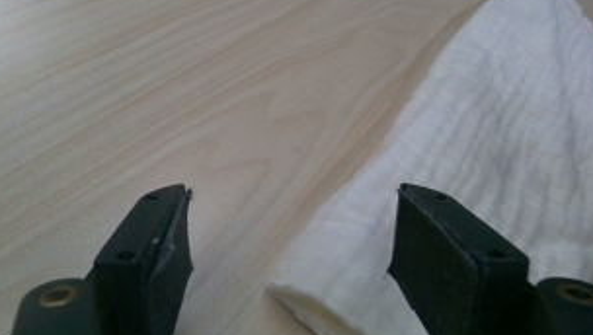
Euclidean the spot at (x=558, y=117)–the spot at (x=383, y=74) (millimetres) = 88
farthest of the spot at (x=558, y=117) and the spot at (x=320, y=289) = spot at (x=558, y=117)
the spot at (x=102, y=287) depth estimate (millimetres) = 66
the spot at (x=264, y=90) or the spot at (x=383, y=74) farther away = spot at (x=383, y=74)
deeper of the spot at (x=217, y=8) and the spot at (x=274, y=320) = spot at (x=217, y=8)
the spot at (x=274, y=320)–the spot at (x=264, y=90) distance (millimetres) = 100
